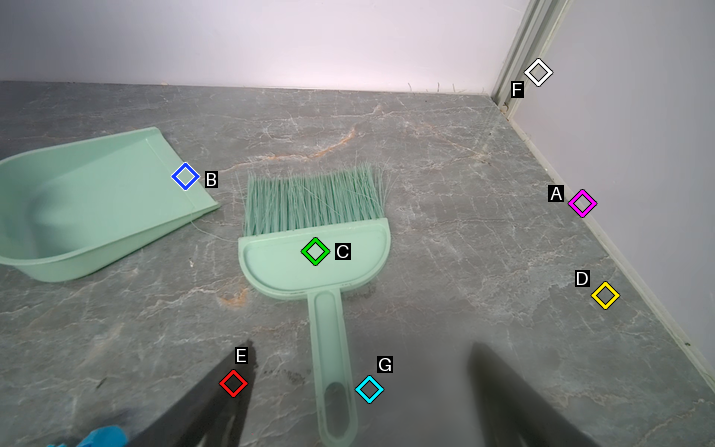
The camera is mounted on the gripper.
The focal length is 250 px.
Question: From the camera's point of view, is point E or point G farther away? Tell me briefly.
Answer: point G

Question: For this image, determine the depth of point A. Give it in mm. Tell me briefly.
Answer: Its depth is about 303 mm.

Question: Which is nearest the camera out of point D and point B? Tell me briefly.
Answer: Point D, by the look of it.

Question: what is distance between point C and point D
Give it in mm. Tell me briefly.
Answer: I'd say 229 mm.

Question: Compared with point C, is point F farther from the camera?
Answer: Yes

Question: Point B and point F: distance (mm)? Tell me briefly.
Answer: About 483 mm apart.

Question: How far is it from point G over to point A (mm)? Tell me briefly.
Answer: My estimate is 323 mm.

